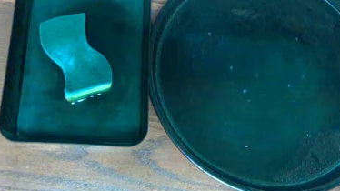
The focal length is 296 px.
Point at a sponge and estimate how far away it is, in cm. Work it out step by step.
Position in the image: (76, 56)
Edges: (57, 17), (93, 94)
Size in pixels = √((93 − 57)² + (94 − 17)²) = 85 px
True size ≈ 11.9 cm
Depth = focal length × true size ÷ size in pixels = 296 × 11.9 ÷ 85 = 41.4 cm
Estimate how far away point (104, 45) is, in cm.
43.2
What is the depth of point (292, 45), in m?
0.45
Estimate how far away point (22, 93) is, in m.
0.41
